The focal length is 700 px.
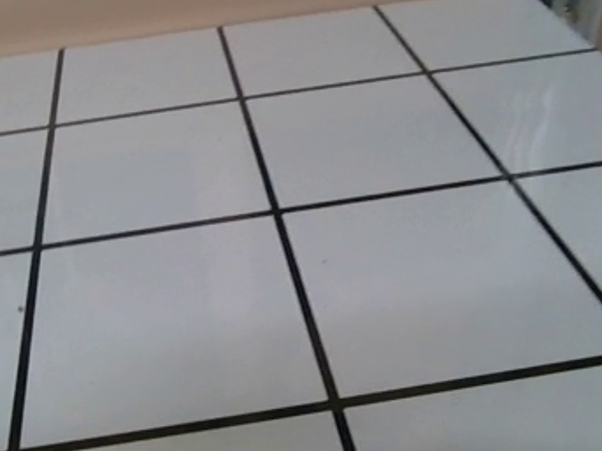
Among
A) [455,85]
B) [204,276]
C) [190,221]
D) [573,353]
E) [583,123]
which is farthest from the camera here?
[455,85]

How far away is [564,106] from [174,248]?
0.204 m

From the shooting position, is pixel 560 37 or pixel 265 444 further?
pixel 560 37

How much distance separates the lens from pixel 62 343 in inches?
9.22

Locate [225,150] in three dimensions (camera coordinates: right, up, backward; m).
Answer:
(-0.036, 0.036, -0.329)

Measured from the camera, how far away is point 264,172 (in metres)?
0.314

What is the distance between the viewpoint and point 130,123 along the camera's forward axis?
0.351 metres

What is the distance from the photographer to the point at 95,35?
1.514 ft

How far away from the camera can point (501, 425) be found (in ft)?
0.683

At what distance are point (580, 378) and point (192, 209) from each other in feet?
0.525

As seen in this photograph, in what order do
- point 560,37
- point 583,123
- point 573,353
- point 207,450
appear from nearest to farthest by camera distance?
point 207,450 → point 573,353 → point 583,123 → point 560,37

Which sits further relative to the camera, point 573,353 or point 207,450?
point 573,353

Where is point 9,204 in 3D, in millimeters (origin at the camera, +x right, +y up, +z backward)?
(-131, 10, -300)

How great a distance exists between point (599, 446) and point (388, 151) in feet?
0.532

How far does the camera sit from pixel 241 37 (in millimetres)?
426

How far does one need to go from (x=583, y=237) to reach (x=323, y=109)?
0.140m

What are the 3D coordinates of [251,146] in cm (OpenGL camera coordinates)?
(-2.4, 3.7, -33.1)

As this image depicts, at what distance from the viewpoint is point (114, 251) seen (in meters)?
0.272

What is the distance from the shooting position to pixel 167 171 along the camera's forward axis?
31.7 cm

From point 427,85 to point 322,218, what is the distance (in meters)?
0.124

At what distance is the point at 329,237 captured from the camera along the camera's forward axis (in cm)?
27.7

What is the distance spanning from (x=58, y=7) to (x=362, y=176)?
0.856 ft

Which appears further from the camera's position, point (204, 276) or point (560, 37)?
point (560, 37)
